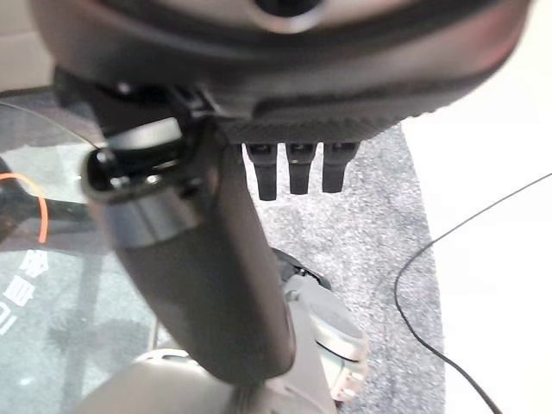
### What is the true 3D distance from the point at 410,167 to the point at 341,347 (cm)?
47.9

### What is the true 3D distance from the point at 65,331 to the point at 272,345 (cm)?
70.9

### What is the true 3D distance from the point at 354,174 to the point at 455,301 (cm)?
33.1

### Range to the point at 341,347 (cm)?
24.4

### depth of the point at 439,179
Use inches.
22.7

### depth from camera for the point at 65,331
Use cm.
57.4

